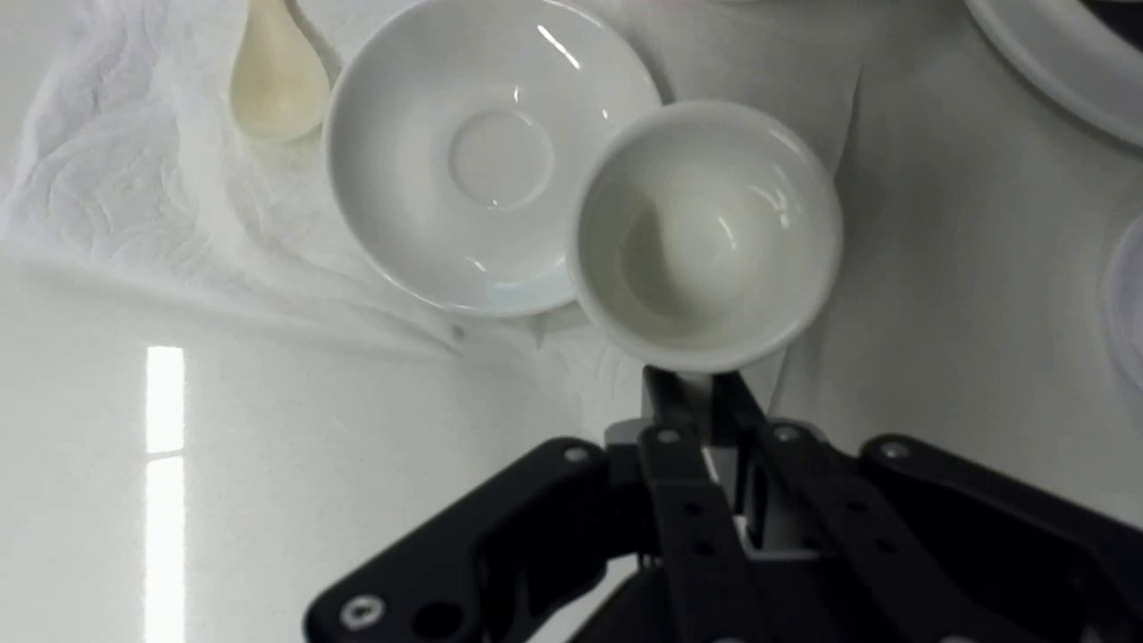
<question>I'm trying to tell which is farther from the camera, the pale spoon or the white tea cup. Reply in plain English.</question>
<answer>Looks like the pale spoon.</answer>
<question>Can I get the width of the white tea cup? In centimetres, please. Round it. Reply in plain English.</question>
<answer>6 centimetres, roughly.</answer>
<question>How far does the camera sit from the white saucer? In centimetres, please. Round it. Reply in plain English.</question>
<answer>I'd say 24 centimetres.</answer>
<question>How far off is the napkin from whoever took this picture? In centimetres, please. Round it. Reply in plain English.</question>
<answer>Depth: 24 centimetres.</answer>
